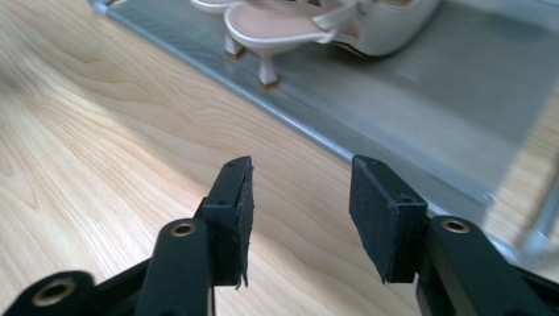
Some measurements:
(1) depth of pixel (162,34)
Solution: 310 mm
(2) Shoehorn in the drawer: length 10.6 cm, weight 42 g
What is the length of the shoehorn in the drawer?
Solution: The shoehorn in the drawer is 10.6 cm long.
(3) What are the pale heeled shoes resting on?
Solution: A grey rack or shelf with a metal-like frame
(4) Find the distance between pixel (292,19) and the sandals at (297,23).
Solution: 6 mm
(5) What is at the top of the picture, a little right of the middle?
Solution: It is a pair of pale heeled shoes.
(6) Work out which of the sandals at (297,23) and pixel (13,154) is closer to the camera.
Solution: the sandals at (297,23)
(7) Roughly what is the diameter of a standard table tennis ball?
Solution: A standard table tennis ball is about 40 mm in diameter.
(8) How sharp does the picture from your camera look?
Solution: Somewhat soft and blurry
